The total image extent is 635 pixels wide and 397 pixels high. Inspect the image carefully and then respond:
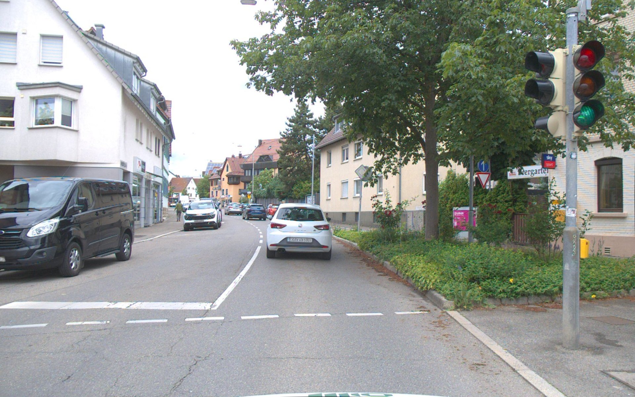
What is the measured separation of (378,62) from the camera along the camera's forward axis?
1123cm

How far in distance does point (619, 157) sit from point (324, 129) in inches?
1622

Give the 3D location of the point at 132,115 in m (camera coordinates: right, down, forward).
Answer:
(-9.60, -3.82, 26.92)

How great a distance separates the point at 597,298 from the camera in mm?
8607

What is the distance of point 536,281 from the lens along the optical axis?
8266 millimetres

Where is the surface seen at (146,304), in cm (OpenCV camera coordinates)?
(-250, 148, 757)

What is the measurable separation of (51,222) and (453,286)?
732cm

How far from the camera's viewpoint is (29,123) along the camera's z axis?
2377 centimetres

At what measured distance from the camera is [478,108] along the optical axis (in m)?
10.3

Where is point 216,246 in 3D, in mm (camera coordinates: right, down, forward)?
(-3557, 1629, 17834)

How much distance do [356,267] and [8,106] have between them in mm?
20934

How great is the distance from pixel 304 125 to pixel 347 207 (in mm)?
16741

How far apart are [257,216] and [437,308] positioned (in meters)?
39.5

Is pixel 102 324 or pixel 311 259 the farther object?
pixel 311 259

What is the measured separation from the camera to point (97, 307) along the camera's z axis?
292 inches

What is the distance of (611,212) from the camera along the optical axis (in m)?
19.0

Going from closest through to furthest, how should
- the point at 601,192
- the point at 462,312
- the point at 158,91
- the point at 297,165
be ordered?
the point at 462,312
the point at 601,192
the point at 158,91
the point at 297,165

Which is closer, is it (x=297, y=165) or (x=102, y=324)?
(x=102, y=324)

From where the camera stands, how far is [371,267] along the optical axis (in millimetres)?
12583

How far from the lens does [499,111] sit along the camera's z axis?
33.6 feet

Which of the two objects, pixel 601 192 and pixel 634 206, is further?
pixel 601 192

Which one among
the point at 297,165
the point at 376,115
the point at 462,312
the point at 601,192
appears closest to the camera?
the point at 462,312

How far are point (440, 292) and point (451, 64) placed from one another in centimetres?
341
